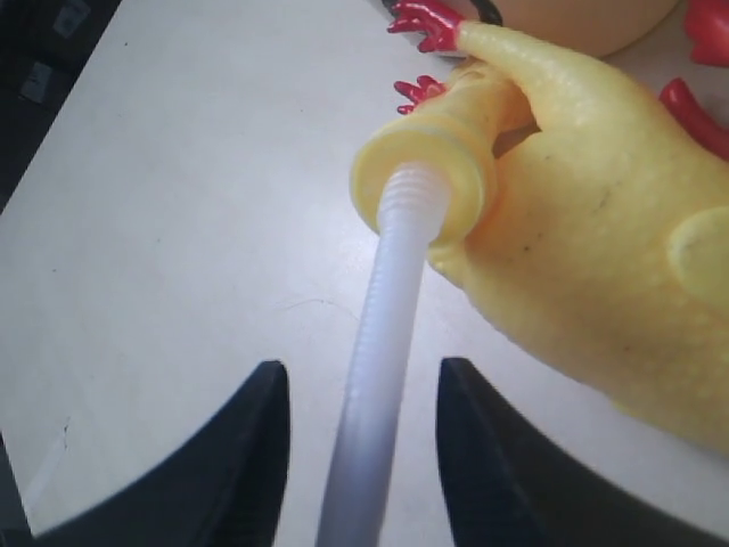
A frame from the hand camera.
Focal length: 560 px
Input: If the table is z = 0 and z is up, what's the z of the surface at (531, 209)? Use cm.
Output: ~8.4 cm
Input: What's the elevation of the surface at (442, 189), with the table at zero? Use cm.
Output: ~11.5 cm
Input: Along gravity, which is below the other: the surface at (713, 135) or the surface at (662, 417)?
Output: The surface at (713, 135)
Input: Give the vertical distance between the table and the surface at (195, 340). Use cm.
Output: ~0.0 cm
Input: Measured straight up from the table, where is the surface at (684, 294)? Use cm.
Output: ~7.3 cm
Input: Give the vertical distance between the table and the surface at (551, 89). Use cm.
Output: ~7.4 cm
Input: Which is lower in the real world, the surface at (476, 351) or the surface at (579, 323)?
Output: The surface at (476, 351)
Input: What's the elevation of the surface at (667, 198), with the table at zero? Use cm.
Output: ~7.7 cm
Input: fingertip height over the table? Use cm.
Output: ~12.9 cm
